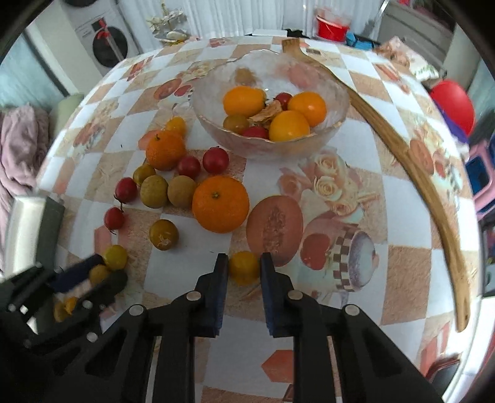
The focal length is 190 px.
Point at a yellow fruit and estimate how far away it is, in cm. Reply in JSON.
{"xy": [116, 255], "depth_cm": 12.7}
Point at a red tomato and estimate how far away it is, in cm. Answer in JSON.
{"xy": [126, 189], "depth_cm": 14.3}
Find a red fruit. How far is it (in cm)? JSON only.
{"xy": [215, 158], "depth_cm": 14.1}
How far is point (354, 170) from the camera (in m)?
0.144
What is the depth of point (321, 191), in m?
0.141
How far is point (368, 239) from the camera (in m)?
0.123
